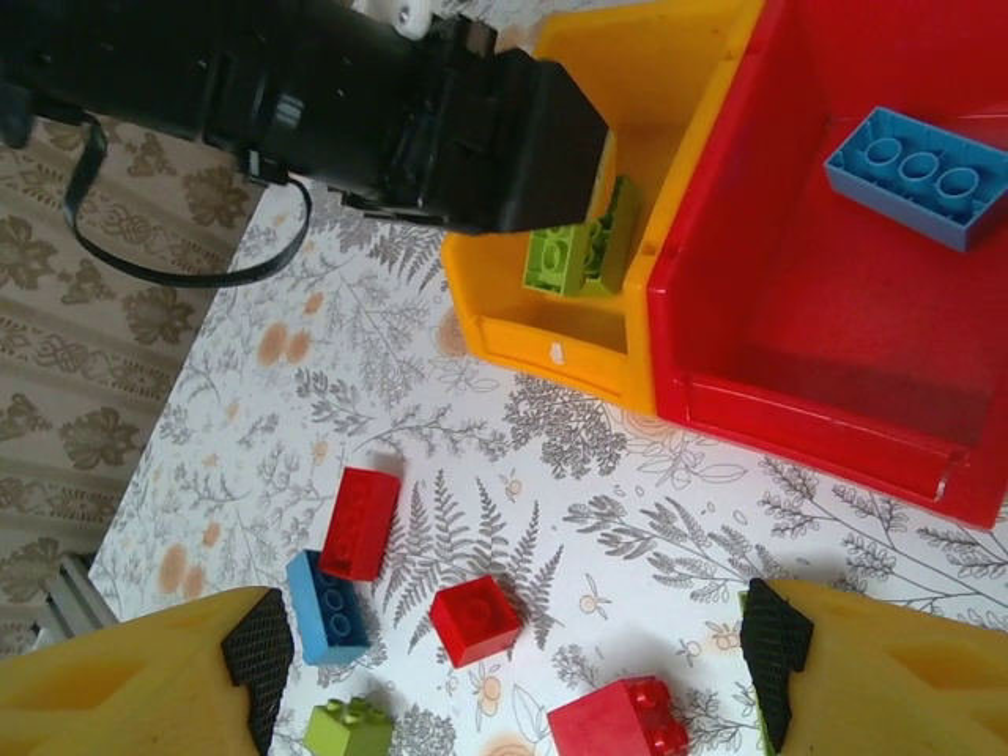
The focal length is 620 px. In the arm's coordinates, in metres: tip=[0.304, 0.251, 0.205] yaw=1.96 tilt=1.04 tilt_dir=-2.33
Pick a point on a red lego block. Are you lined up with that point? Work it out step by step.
Red lego block: pixel (624, 720)
Going straight down, the gripper lands at: (801, 648)
Gap right in the image ≈ -0.061 m
Gap up in the image ≈ -0.022 m
Image right, in the arm's axes = (cos(yaw), sin(yaw)) = (cos(1.96), sin(1.96)) = (-0.379, 0.925)
Image up, in the arm's axes = (-sin(yaw), cos(yaw)) = (-0.925, -0.379)
Move = gap right × image right + gap up × image up = -0.061 × (-0.379, 0.925) + (-0.022) × (-0.925, -0.379) = (0.043, -0.048) m
Target = tip + move = (0.304, 0.251) + (0.043, -0.048) = (0.347, 0.203) m
Distance to move = √(0.043² + (-0.048)²) = 0.064 m
Lined up (within 0.02 m)? 0.064 ≥ 0.02, so no
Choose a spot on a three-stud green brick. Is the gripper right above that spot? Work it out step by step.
Three-stud green brick: pixel (355, 728)
Going straight down, the gripper lands at: (801, 648)
Gap right in the image ≈ -0.214 m
Gap up in the image ≈ -0.028 m
Image right, in the arm's axes = (cos(yaw), sin(yaw)) = (cos(1.96), sin(1.96)) = (-0.379, 0.925)
Image up, in the arm's axes = (-sin(yaw), cos(yaw)) = (-0.925, -0.379)
Move = gap right × image right + gap up × image up = -0.214 × (-0.379, 0.925) + (-0.028) × (-0.925, -0.379) = (0.107, -0.187) m
Target = tip + move = (0.304, 0.251) + (0.107, -0.187) = (0.411, 0.064) m
Distance to move = √(0.107² + (-0.187)²) = 0.215 m
Lined up (within 0.02 m)? 0.215 ≥ 0.02, so no
